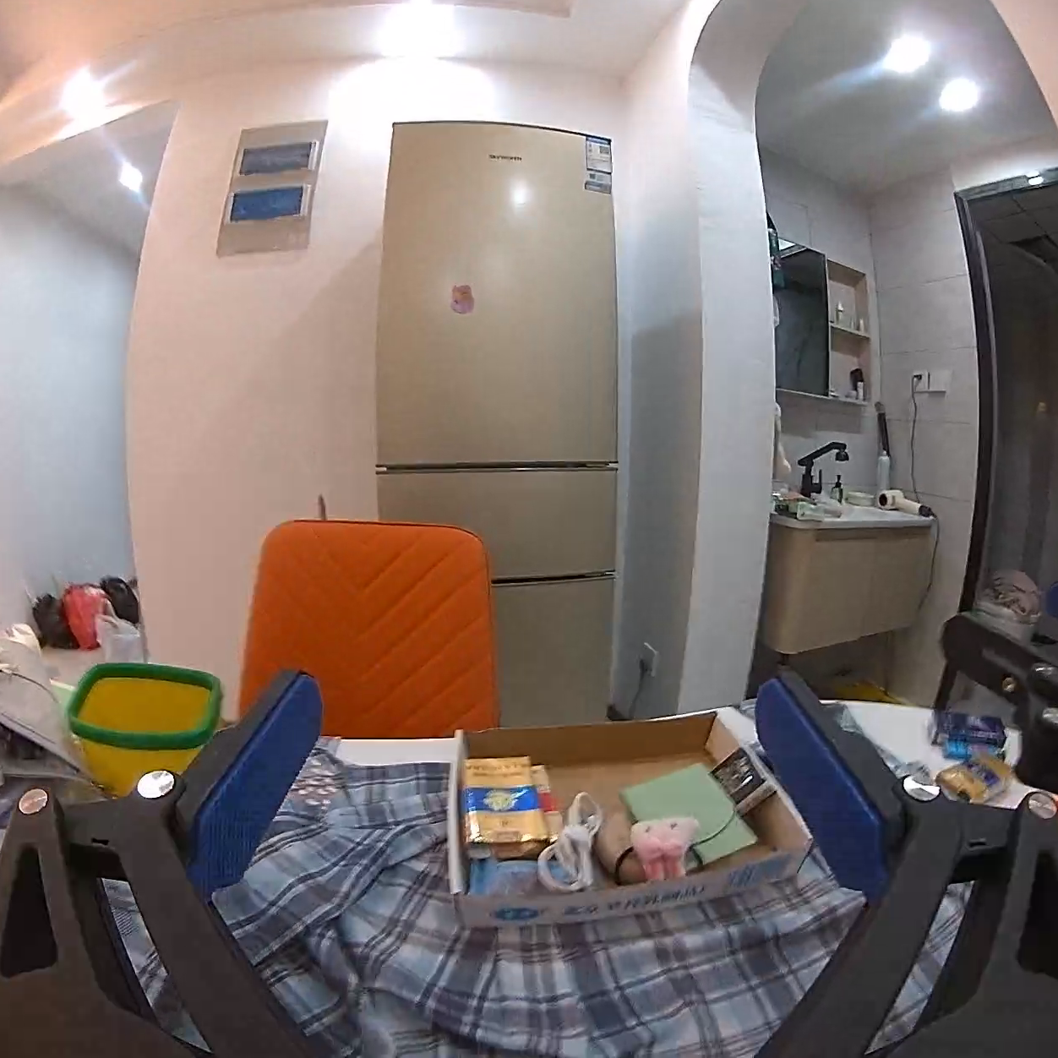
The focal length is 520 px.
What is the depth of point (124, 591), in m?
2.12
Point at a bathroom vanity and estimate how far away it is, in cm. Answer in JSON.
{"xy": [842, 575], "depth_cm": 139.8}
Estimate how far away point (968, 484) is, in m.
1.44
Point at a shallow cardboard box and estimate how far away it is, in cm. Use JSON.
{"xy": [756, 875], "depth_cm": 26.5}
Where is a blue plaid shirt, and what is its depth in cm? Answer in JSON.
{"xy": [402, 914], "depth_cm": 25.5}
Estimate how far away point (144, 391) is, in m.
1.28
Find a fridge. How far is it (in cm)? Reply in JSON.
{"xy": [496, 381], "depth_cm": 103.7}
